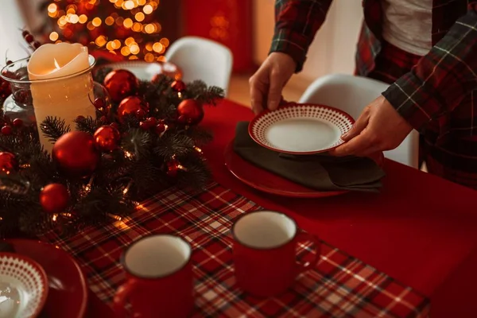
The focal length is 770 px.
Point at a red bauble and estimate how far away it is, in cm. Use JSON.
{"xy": [75, 154], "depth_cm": 117.0}
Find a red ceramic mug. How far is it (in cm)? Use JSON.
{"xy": [269, 252], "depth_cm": 101.2}
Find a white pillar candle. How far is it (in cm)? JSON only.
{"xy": [60, 84], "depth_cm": 123.8}
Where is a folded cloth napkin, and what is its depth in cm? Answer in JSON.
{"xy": [312, 166], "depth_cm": 130.8}
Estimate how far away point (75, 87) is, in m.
1.257
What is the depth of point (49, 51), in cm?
127.8
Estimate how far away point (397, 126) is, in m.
1.257
